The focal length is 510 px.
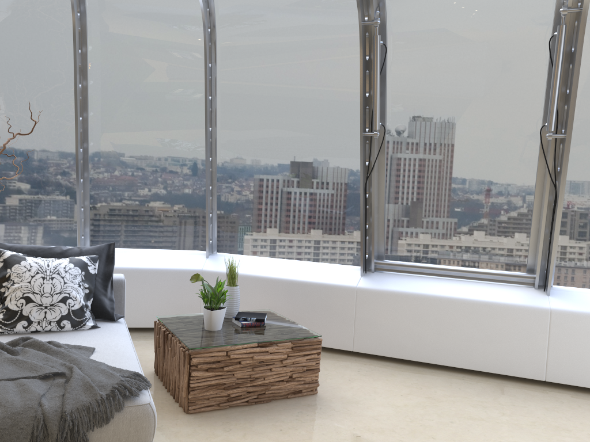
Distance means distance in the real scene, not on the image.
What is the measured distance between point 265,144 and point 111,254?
183 centimetres

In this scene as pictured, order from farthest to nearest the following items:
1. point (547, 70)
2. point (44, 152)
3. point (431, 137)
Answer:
point (44, 152) > point (431, 137) > point (547, 70)

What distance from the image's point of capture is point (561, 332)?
3951 millimetres

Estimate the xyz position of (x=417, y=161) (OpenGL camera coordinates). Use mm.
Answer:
(1078, 525, -4499)

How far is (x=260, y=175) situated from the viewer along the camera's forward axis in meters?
5.06

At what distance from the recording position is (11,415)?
2067mm

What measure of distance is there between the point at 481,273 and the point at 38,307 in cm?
346

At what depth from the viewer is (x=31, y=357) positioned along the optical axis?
2595 mm

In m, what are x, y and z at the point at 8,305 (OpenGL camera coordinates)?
(-1.76, -0.52, -3.14)

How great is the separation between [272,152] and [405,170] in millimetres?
1287

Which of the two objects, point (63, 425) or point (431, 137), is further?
point (431, 137)

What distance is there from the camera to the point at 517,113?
4.11 metres

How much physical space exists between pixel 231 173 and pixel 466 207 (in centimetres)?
228

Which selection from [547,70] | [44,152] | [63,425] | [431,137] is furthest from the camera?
[44,152]

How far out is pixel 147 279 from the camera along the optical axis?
490cm

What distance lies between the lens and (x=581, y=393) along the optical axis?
3.93 metres

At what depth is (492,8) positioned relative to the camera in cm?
389

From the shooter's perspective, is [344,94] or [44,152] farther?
[44,152]

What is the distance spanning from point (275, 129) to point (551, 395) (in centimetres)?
321

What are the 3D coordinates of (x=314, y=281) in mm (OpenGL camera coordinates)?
(180, -546, -4632)

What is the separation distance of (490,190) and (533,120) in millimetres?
658

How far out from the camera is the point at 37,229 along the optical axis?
16.7ft
